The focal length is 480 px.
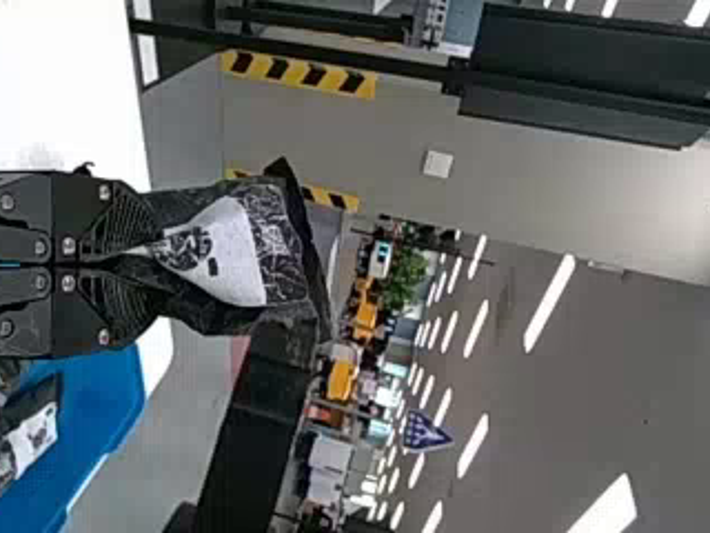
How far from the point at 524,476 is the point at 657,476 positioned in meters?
1.630

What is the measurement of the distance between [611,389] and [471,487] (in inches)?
93.61

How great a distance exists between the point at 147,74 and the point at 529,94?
1.374 meters

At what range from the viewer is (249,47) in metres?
1.553

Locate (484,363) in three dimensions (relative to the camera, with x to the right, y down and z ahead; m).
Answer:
(1.446, 1.090, 5.553)

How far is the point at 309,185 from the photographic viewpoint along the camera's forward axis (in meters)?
2.653

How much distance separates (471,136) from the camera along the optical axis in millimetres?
2318

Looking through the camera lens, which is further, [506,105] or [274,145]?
[274,145]

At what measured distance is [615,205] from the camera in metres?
2.355

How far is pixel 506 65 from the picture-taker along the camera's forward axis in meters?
1.460

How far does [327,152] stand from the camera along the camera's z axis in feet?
8.260

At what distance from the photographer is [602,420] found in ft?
10.540

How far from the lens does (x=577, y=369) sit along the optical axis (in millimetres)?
3704

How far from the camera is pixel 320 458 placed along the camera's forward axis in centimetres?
669.8

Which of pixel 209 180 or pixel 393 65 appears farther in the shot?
pixel 209 180

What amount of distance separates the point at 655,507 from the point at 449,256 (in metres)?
4.739

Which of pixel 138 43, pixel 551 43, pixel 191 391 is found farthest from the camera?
pixel 191 391

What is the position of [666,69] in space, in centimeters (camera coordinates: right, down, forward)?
(87.3, -55.4, 141.9)

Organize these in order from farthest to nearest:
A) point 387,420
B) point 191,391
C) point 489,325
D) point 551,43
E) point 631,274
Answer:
point 387,420 > point 489,325 > point 631,274 > point 191,391 > point 551,43

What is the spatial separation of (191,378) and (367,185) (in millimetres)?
1635

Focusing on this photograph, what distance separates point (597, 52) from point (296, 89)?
1.386 meters

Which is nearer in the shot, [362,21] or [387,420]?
[362,21]

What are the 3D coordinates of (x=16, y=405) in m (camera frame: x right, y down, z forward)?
(-0.348, 0.143, 0.462)
